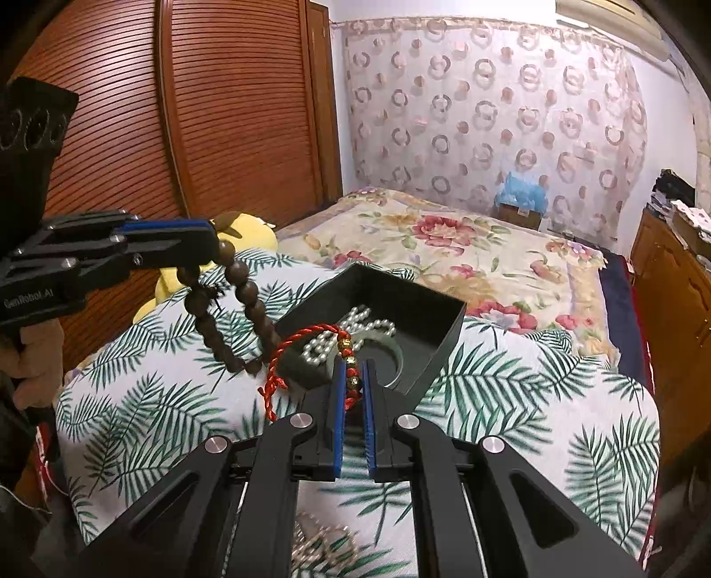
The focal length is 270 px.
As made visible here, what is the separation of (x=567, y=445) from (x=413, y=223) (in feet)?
3.655

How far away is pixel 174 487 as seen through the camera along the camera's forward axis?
46mm

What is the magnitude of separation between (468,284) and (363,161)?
1.753 m

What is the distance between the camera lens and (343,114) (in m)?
1.886

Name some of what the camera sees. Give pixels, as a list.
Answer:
- red cord bracelet (311, 343)

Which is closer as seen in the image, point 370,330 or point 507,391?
point 507,391

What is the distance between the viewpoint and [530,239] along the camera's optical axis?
1.010 metres

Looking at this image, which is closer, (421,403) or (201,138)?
(421,403)

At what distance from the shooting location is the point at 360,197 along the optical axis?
1347 millimetres

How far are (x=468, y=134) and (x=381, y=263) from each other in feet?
4.606

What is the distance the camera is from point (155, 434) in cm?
19.7

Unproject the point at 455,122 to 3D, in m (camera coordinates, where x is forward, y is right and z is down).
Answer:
(1.533, 0.712, -1.246)

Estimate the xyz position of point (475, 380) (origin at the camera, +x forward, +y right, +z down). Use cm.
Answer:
(22.9, 11.2, 7.4)

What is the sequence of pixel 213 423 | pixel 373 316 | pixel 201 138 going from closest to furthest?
pixel 213 423 → pixel 373 316 → pixel 201 138

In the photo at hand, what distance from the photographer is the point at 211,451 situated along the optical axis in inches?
2.40

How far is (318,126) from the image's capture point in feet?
3.774

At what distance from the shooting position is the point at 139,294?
73.4 cm

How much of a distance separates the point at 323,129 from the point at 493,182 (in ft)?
4.066
